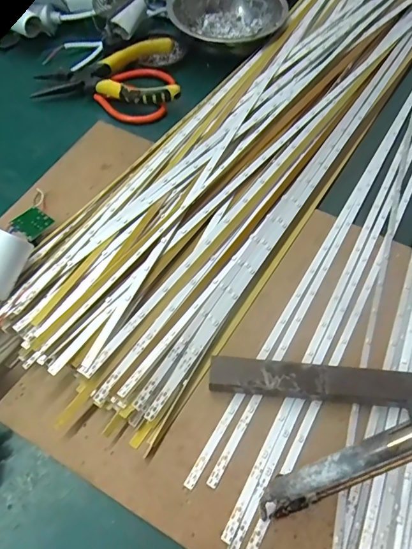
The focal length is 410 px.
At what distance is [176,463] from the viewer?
0.251m

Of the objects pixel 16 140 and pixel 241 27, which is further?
pixel 241 27

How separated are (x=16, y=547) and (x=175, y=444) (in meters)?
0.104

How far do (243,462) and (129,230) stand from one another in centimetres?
17.8

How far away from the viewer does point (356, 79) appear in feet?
1.282

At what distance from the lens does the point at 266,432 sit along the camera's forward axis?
259 mm

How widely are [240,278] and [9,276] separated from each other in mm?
160

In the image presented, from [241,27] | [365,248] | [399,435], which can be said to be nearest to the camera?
[399,435]

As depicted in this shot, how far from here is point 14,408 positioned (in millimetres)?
266

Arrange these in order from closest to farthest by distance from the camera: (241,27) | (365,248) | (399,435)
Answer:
1. (399,435)
2. (365,248)
3. (241,27)

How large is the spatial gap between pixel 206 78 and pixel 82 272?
286 mm

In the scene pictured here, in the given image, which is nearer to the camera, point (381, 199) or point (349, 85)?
point (381, 199)

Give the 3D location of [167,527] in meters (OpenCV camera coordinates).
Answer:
(-0.022, 0.146, 0.234)

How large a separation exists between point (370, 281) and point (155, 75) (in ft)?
0.984

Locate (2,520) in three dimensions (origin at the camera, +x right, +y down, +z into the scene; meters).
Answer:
(-0.120, 0.145, 0.239)

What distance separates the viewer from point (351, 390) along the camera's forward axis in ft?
0.837

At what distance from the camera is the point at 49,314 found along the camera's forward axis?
26.7cm

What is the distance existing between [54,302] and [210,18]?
0.377m

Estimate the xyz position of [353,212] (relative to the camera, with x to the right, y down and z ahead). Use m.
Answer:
(0.125, -0.053, 0.344)

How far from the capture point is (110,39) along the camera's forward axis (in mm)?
438

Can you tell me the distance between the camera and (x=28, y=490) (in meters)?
0.246

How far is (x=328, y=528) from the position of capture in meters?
0.236

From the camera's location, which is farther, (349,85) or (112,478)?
(349,85)
